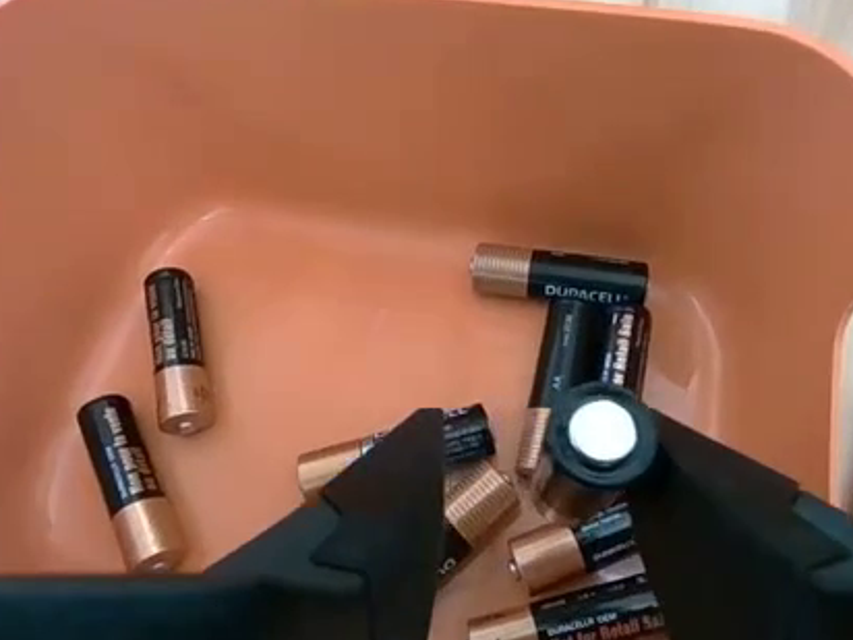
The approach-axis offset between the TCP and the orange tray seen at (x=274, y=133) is 10 centimetres.
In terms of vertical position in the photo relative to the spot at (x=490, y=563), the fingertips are further up.
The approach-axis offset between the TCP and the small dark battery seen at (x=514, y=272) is 8 centimetres.
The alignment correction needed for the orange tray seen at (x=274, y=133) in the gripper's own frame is 7 centimetres left and 4 centimetres up.
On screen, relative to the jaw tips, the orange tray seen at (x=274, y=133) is higher.
